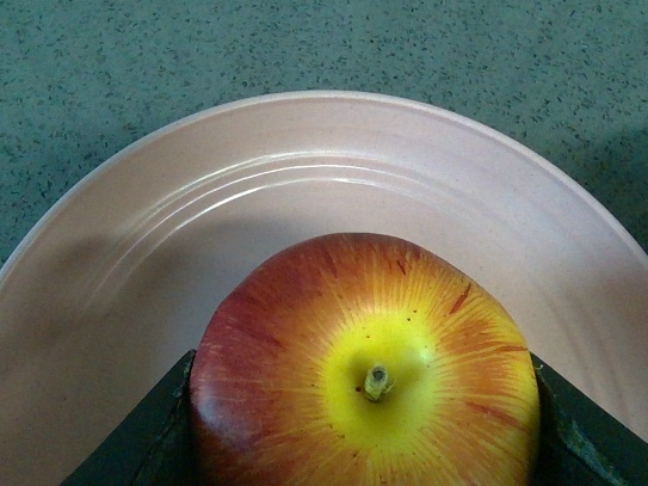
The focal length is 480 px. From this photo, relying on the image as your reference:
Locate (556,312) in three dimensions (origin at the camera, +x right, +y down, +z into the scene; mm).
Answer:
(71, 21, 148)

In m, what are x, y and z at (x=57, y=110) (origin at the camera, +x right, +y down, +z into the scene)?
(-0.105, -0.052, 0.183)

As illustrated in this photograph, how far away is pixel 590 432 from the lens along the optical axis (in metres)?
0.074

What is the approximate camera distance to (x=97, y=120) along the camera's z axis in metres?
0.183

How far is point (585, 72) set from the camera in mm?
216

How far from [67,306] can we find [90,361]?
17 mm

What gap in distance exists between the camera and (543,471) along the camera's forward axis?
8.3 cm

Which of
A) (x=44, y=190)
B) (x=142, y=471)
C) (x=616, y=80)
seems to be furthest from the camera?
(x=616, y=80)

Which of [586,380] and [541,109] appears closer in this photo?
[586,380]

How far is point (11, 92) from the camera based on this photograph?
0.185 metres

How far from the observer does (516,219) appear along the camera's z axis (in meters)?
0.156

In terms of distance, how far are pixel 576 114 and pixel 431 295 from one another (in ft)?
0.519

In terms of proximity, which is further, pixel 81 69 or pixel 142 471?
pixel 81 69

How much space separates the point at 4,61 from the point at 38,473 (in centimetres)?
16.5

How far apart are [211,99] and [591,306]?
0.154 m

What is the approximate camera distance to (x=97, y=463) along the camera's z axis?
2.54 inches

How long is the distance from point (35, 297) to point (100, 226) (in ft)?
0.087

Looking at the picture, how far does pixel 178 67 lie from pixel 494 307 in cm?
16.5

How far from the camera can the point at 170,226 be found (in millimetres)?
149

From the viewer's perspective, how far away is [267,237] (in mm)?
156

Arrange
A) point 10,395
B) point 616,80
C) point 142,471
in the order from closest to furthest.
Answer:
point 142,471 < point 10,395 < point 616,80

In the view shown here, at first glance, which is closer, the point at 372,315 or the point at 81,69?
the point at 372,315

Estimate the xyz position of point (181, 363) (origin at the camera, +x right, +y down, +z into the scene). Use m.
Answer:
(-0.027, 0.023, 0.087)
